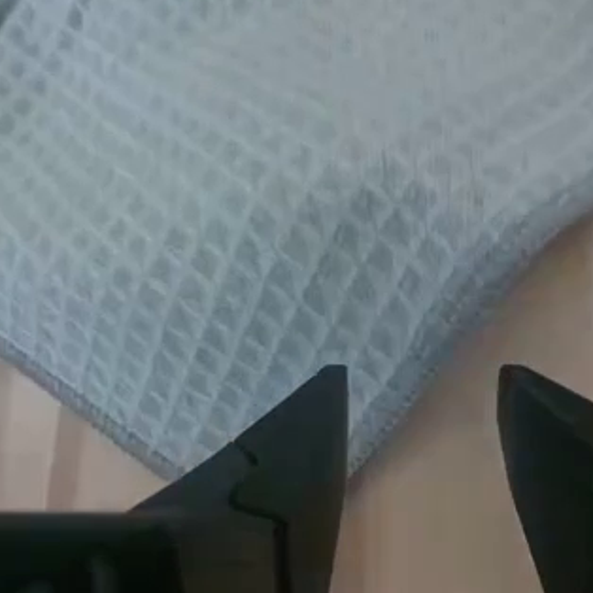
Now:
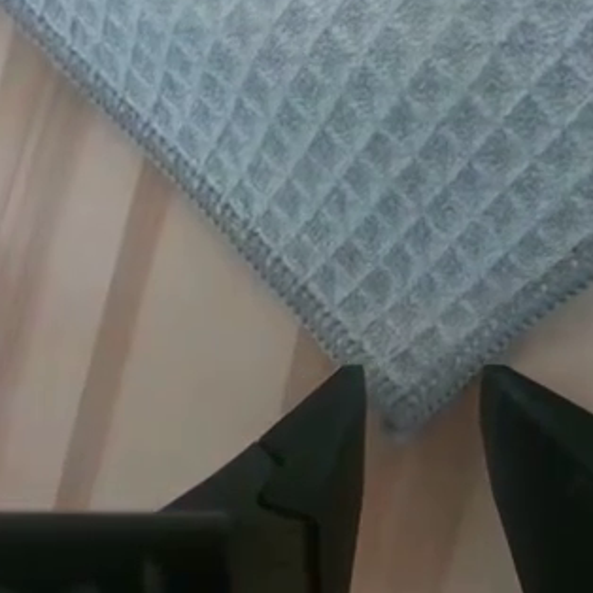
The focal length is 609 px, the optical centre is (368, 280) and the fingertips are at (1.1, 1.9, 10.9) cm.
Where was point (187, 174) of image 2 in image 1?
[71, 396]
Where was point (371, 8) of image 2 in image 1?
[173, 263]
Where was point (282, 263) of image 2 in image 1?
[160, 454]
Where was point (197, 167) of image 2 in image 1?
[77, 389]
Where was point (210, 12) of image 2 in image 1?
[62, 277]
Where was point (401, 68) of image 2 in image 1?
[203, 302]
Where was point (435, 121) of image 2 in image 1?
[239, 335]
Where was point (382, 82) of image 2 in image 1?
[192, 313]
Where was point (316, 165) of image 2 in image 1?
[163, 378]
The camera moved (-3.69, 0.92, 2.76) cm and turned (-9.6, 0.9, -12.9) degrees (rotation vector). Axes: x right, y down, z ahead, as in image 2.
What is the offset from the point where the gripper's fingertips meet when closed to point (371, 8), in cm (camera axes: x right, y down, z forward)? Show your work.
Same point in image 1: (173, 263)
Lens distortion: small
Corrected for the turn = (173, 263) rotated by (9.6, -0.9, 12.9) degrees = (178, 114)
Disparity in x = 178 - 371 = -193 px
Pixels from centre = 178 - 368 = -190 px
Depth = (focal length * move right - pixels from centre * move ahead) / disparity = (609 * (-3.69) - (-190) * 2.76) / (-193) = (-2247.21 - (-524.4)) / (-193) = -1722.81 / (-193) = 8.9 cm
Right of the camera = (x - centre x) * depth / focal length = (371 - 368) * 8.9 / 609 = 0.0 cm
Down from the camera = (y - centre y) * depth / focal length = (8 - 280) * 8.9 / 609 = -4.0 cm
From the fingertips = (right, down, depth) - fingertips = (0.0, -4.0, 8.9) - (1.1, 1.9, 10.9) = (-1.1, -5.9, -2.0) cm
Would closing now pinch that exact spot? no
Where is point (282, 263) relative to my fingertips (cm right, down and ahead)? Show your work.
Same point in image 1: (160, 454)
Lens distortion: small
Corrected for the turn = (160, 454) rotated by (9.6, -0.9, 12.9) degrees = (133, 299)
Disparity in x = 133 - 282 = -149 px
Pixels from centre = 133 - 368 = -235 px
Depth = (focal length * move right - pixels from centre * move ahead) / disparity = (609 * (-3.69) - (-235) * 2.76) / (-149) = (-2247.21 - (-648.6)) / (-149) = -1598.61 / (-149) = 10.7 cm
Right of the camera = (x - centre x) * depth / focal length = (282 - 368) * 10.7 / 609 = -1.5 cm
Down from the camera = (y - centre y) * depth / focal length = (263 - 280) * 10.7 / 609 = -0.3 cm
From the fingertips = (right, down, depth) - fingertips = (-1.5, -0.3, 10.7) - (1.1, 1.9, 10.9) = (-2.6, -2.2, -0.2) cm
Would closing now pinch that exact spot? no
